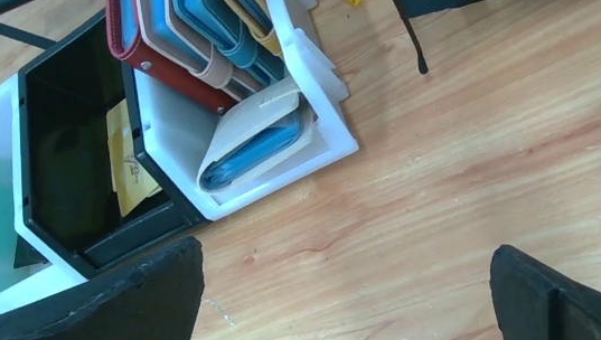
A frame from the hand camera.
Prompt: Give the range difference of the card holder at 245,117 relative to pixel 458,284.
[A] 3.4 centimeters
[B] 5.5 centimeters
Response: [B]

Prompt: Give the range difference of pixel 13,107 relative to the white end bin at 325,150.
[A] 44.5 centimeters
[B] 22.4 centimeters
[C] 5.7 centimeters
[D] 11.2 centimeters
Response: [D]

Prompt: Give the range difference of pixel 95,55 relative to pixel 190,65.
[A] 9.0 centimeters
[B] 5.0 centimeters
[C] 16.3 centimeters
[D] 2.7 centimeters
Response: [A]

